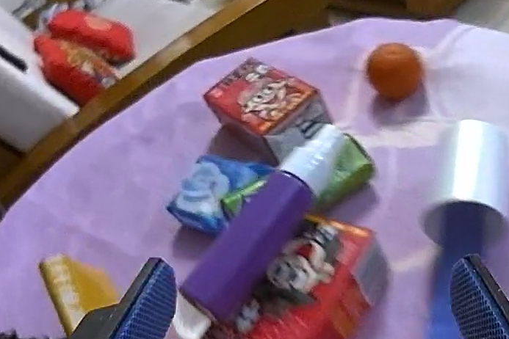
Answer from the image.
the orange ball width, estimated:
36 millimetres
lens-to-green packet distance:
242 millimetres
